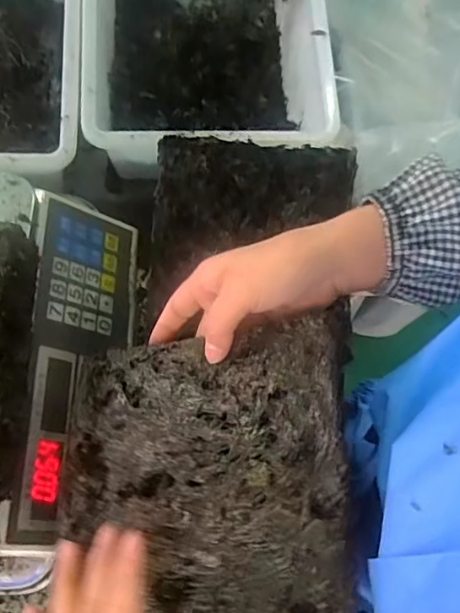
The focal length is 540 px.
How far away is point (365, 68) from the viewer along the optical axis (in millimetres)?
1268

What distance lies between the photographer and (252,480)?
304mm

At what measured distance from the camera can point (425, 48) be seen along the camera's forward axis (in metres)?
1.289

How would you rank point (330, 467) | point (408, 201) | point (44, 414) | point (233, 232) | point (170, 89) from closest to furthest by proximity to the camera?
point (330, 467) < point (408, 201) < point (44, 414) < point (233, 232) < point (170, 89)

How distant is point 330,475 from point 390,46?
1.203 metres

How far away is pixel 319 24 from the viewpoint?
2.159ft

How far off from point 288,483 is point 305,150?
318 millimetres

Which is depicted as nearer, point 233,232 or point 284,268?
point 284,268

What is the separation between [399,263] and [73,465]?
0.240 meters

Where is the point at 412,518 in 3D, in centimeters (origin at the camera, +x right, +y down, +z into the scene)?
(8.7, 10.3, 25.8)

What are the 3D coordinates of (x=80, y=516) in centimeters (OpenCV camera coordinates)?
(-9.4, 13.2, 31.5)

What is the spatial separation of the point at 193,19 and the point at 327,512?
689 millimetres

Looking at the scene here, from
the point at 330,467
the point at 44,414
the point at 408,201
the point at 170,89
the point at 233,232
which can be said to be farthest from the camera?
the point at 170,89

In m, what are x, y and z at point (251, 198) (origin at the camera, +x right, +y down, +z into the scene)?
(0.017, -0.094, 0.499)

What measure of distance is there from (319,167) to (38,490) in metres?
0.373

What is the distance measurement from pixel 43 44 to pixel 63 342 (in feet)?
1.339

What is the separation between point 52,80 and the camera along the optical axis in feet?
2.060

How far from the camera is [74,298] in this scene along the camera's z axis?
0.493 meters

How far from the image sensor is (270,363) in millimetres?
331

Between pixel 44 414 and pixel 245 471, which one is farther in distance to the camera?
pixel 44 414

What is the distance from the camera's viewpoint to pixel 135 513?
0.316m

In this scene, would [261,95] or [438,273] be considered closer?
[438,273]

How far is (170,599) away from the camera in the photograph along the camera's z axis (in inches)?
11.30
